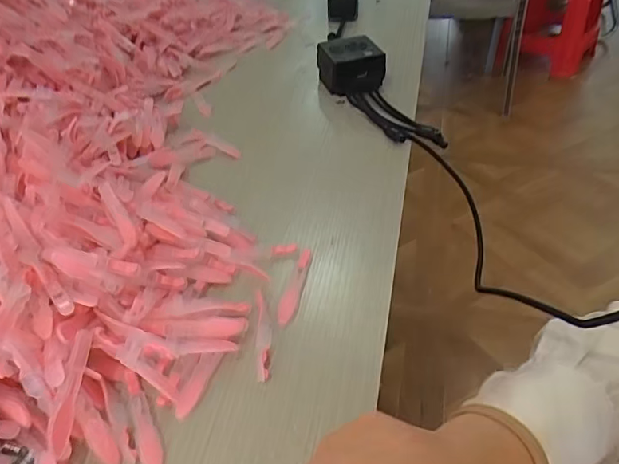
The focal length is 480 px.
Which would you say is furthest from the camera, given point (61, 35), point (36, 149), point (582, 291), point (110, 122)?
point (582, 291)

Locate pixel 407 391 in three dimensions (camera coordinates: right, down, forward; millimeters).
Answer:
(235, 386, 1188)

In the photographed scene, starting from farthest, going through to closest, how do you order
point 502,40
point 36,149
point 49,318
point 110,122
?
point 502,40 > point 110,122 > point 36,149 > point 49,318

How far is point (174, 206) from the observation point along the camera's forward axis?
0.440 metres

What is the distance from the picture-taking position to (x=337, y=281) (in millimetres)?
414

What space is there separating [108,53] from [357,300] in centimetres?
53.0

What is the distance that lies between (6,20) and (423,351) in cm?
108.9

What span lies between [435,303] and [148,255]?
1.043 metres

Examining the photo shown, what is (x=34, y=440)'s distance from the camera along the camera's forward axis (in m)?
0.300

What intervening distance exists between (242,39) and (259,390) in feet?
2.314

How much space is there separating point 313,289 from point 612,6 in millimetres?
2502

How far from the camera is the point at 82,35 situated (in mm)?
668

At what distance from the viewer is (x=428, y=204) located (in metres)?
1.518

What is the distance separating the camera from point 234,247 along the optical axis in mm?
425

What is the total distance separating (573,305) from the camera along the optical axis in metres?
1.354

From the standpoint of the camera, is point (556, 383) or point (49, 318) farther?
point (49, 318)

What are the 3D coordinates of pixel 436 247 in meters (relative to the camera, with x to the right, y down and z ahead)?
(0.365, 0.045, 1.422)

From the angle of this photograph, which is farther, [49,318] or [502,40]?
[502,40]

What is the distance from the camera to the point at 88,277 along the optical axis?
0.348 metres

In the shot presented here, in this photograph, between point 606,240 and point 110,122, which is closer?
point 110,122

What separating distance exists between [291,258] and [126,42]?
1.593ft

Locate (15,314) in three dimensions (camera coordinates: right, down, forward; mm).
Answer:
(-203, 57, 320)

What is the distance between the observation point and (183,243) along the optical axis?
0.417 metres
